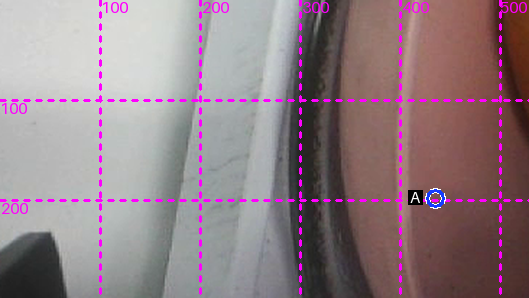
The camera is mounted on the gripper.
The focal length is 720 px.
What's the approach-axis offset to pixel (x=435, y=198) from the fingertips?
around 7.1 centimeters
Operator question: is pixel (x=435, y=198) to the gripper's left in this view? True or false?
false
